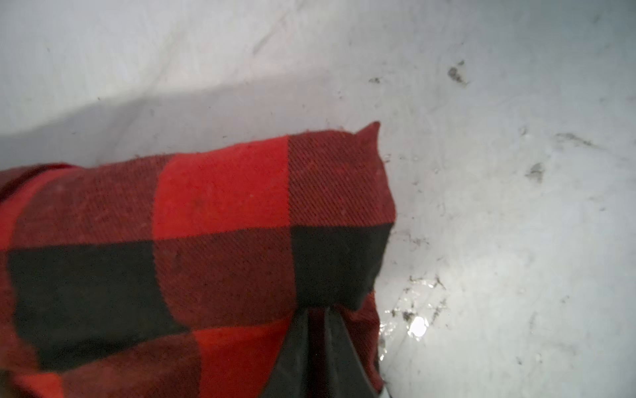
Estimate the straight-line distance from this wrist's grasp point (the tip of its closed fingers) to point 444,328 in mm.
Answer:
68

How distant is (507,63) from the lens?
100 millimetres

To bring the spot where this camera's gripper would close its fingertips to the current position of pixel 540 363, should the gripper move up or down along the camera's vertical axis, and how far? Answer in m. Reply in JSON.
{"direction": "down", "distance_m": 0.027}

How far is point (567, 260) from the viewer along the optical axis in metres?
0.105

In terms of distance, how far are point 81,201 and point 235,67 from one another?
78 millimetres

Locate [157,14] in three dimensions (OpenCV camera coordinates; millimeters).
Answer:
(-76, -80, 107)

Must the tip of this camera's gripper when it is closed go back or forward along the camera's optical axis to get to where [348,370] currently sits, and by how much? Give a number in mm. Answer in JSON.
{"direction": "back", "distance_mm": 32}

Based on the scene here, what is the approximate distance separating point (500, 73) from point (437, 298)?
102mm

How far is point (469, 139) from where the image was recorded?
0.104 metres

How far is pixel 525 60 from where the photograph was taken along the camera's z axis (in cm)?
10.0

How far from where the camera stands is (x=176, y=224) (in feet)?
0.218

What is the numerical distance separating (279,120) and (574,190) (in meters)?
0.140

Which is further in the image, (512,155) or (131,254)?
(512,155)

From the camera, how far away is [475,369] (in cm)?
11.1

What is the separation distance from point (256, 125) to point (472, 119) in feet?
0.332

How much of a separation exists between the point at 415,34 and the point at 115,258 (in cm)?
14.1

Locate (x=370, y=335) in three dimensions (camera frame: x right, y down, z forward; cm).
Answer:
(2.2, 5.2, 8.7)

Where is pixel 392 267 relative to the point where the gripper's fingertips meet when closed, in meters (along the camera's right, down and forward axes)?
(0.039, -0.017, 0.015)

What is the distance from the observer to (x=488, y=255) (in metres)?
0.107

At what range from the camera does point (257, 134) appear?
109mm

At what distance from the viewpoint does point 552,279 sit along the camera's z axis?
0.347 feet

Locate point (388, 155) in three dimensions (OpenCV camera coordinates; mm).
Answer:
(35, -17, 106)

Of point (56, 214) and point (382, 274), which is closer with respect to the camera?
point (56, 214)

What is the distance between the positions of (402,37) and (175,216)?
115 millimetres
